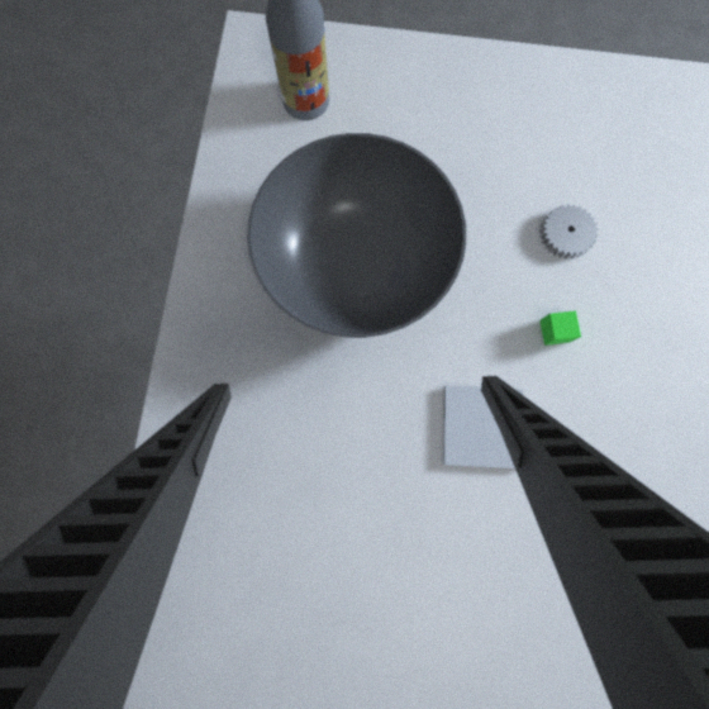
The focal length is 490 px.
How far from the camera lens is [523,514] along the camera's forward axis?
0.436m

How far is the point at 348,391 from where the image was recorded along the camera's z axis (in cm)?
45.7

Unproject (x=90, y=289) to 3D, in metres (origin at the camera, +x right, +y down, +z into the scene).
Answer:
(-0.693, -0.171, 1.286)

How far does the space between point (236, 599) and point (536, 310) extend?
0.379 metres

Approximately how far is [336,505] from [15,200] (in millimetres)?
1390

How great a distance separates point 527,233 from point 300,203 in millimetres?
225

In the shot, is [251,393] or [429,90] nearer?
[251,393]

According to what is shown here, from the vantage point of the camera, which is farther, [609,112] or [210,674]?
[609,112]

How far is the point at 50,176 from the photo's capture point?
4.422 feet

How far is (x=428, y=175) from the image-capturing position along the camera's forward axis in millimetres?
441

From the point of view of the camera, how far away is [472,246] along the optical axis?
0.484 m

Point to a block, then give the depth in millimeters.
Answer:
(560, 328), 442 millimeters

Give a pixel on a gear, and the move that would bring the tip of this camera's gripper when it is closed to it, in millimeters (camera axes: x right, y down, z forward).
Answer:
[569,232], offset (207, -129, 308)

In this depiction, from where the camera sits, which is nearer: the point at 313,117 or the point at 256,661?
the point at 256,661

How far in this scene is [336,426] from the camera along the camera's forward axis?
0.451 meters

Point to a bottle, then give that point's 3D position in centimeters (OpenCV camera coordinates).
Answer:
[299, 56], at (-4.8, -26.0, 42.7)

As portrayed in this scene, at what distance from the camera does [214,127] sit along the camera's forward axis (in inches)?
20.06

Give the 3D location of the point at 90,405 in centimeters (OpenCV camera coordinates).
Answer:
(-66.2, 12.9, 122.8)

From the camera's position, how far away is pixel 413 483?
0.441 meters

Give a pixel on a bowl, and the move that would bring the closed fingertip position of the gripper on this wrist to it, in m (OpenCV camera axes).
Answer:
(356, 234), offset (0.001, -0.129, 0.317)

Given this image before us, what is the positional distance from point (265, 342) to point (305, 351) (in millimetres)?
40

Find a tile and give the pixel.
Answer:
[471,431]
